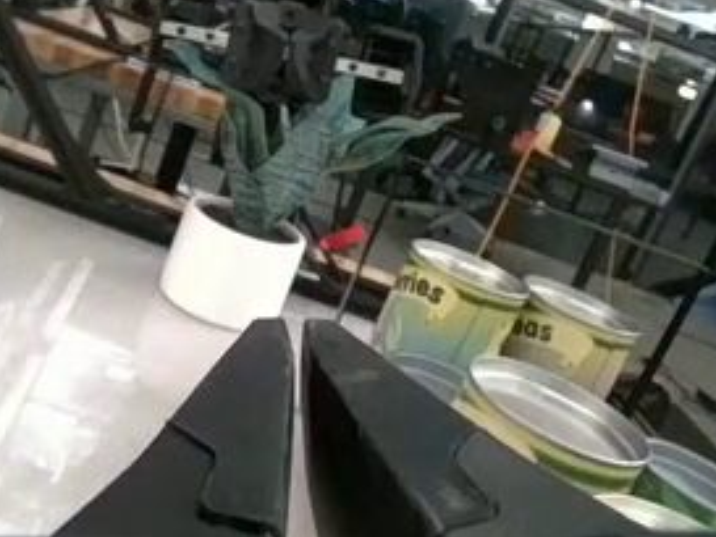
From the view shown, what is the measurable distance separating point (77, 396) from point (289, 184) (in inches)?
9.57

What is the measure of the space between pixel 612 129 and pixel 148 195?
428.0cm

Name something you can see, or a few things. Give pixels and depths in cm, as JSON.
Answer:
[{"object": "teal plant", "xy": [295, 161], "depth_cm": 63.0}]

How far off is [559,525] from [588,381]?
0.419m

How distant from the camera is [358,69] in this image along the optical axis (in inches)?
23.81

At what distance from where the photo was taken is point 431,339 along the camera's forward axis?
0.454m

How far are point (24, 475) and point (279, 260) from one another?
11.55 inches

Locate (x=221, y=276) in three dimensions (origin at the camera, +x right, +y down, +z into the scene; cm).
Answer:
(-10.3, 0.5, 63.0)

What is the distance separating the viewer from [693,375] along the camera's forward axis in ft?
16.556

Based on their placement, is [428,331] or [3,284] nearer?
[428,331]

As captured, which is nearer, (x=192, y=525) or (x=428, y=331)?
(x=192, y=525)

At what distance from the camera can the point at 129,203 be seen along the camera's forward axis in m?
0.808

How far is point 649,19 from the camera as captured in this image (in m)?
4.653

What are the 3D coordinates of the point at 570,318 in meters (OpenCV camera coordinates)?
(0.107, 0.025, 0.463)

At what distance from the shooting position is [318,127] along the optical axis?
2.035 ft

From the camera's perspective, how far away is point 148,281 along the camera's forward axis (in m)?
0.685

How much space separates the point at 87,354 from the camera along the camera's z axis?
522 millimetres

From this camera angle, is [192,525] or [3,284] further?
[3,284]
